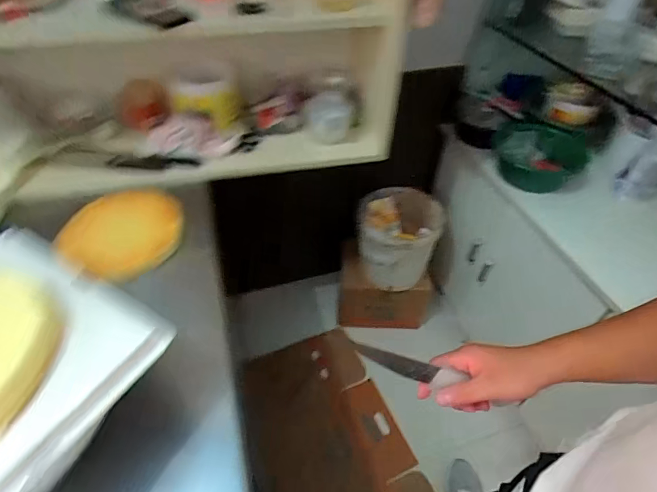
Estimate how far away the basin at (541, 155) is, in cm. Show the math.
Opposite edges: (494, 152), (590, 152)
Real size: about 27.8 cm
Size in pixels = 590 - 494 = 96 px
Focal length: about 390 px
Depth = focal length * real size / size in pixels = 390 * 27.8 / 96 = 112.9 cm
